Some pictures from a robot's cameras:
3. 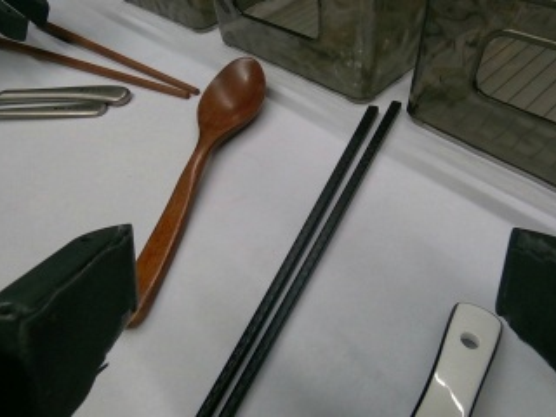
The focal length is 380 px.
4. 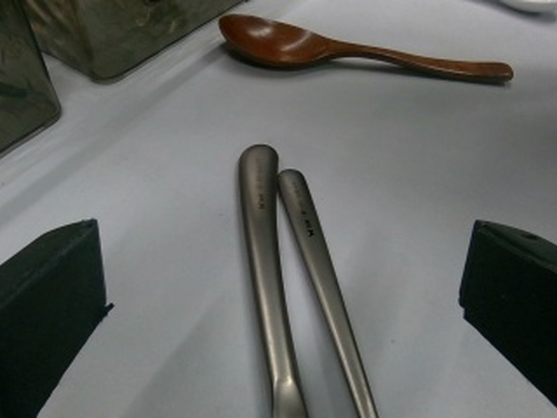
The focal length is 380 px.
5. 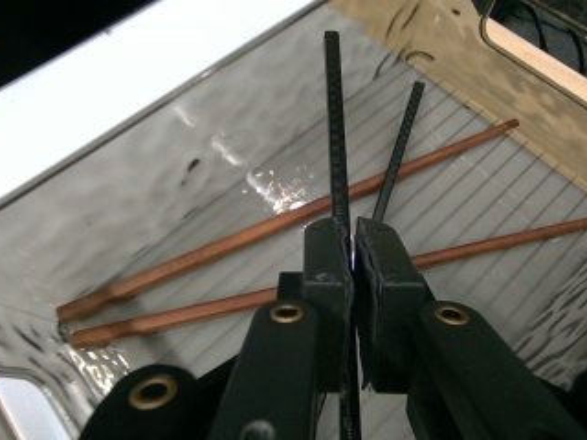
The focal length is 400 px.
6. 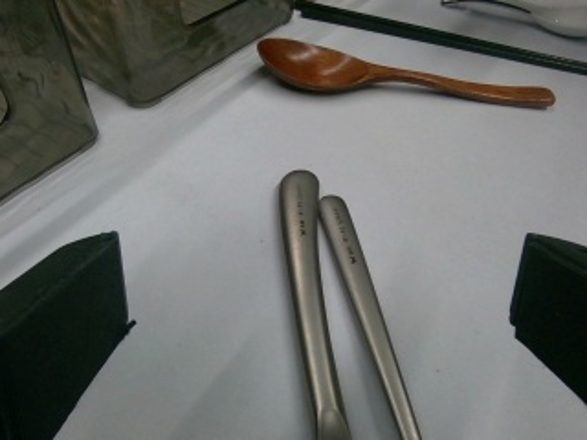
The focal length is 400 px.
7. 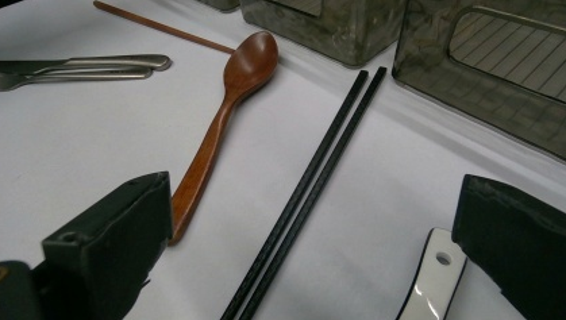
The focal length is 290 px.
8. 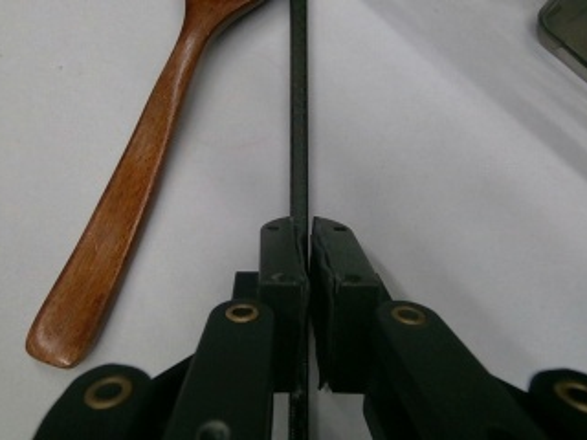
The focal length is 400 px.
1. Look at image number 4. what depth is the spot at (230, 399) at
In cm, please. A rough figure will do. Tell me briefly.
The spot at (230, 399) sits about 12 centimeters away.
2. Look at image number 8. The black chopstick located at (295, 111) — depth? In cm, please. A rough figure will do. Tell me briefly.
That's 13 centimeters.
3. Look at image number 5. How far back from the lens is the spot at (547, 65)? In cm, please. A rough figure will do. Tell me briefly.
19 centimeters, roughly.
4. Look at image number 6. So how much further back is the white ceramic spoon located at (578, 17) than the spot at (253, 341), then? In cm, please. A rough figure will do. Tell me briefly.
17 centimeters.
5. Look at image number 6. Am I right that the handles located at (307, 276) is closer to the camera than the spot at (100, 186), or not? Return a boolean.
true
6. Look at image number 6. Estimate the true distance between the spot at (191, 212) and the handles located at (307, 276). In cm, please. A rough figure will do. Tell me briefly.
They're about 6 centimeters apart.
